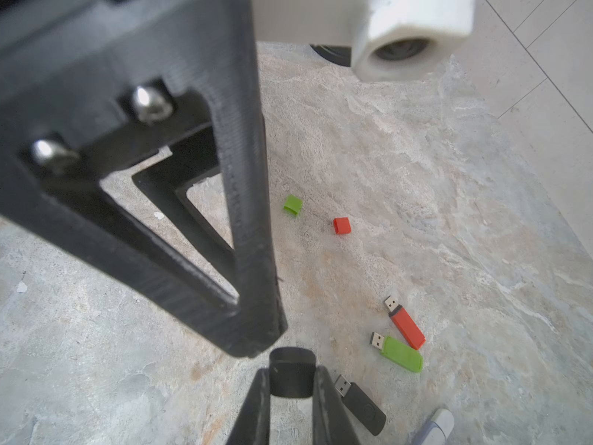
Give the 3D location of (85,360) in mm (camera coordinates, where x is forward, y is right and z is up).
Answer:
(181, -161, -98)

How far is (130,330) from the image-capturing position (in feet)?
0.646

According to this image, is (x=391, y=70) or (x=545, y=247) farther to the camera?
(x=545, y=247)

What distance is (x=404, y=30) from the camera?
7.5 cm

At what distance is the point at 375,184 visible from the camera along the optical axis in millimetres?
335

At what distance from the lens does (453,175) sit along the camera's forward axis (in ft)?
1.249

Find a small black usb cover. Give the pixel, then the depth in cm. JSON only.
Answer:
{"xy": [292, 381], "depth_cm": 8.5}

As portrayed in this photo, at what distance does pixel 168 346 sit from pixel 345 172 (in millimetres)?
263

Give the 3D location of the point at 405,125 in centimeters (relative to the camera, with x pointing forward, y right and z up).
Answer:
(39.9, 16.9, 13.9)

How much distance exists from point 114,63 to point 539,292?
0.470m

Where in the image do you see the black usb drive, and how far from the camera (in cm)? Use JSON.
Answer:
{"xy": [360, 405], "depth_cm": 21.4}

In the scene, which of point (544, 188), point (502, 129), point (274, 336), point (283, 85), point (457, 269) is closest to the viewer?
point (274, 336)

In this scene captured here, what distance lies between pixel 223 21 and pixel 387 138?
0.373m

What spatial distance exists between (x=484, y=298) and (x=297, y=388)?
320 mm

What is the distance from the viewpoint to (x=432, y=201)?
13.73 inches

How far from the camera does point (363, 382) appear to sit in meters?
0.229

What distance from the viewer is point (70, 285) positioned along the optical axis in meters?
0.199

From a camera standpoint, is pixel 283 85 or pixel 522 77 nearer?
pixel 283 85

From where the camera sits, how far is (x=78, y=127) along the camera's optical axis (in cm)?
4.7
